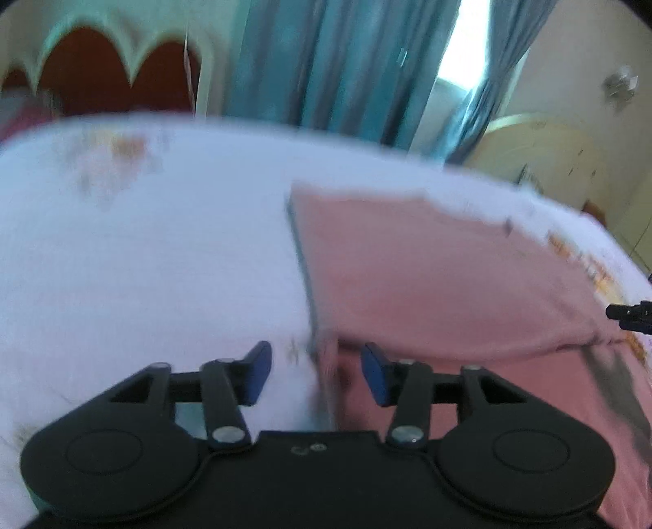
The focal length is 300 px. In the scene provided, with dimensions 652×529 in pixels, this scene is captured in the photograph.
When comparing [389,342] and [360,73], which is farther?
[360,73]

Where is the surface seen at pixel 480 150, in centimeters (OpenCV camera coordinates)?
(81.1, -63.8, 127.2)

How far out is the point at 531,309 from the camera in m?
0.217

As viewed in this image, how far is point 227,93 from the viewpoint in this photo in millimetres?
1052

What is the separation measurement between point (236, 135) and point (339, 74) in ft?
2.995

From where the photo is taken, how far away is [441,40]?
2.818ft

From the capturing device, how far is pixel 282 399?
129 mm

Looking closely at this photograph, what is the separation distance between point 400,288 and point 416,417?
0.140 m

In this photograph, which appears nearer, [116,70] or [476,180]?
[476,180]

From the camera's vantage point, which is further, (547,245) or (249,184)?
(547,245)

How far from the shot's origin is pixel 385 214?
0.940ft

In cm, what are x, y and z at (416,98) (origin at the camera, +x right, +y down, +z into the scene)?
(40.2, -73.8, 104.5)

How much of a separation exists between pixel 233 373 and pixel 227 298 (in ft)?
0.234

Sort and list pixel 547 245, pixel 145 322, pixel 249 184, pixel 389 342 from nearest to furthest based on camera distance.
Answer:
pixel 145 322
pixel 389 342
pixel 249 184
pixel 547 245

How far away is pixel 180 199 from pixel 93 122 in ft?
1.110

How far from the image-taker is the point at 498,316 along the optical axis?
0.654 ft

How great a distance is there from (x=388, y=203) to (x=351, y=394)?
22.4cm

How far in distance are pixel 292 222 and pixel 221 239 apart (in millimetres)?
62

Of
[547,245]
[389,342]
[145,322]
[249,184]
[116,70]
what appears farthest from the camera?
[116,70]

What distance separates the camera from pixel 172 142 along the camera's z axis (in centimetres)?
32.2

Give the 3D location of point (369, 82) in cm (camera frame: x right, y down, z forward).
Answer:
(20.5, -79.5, 104.2)

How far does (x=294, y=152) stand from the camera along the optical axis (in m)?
0.366

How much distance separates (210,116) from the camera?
3.657 feet
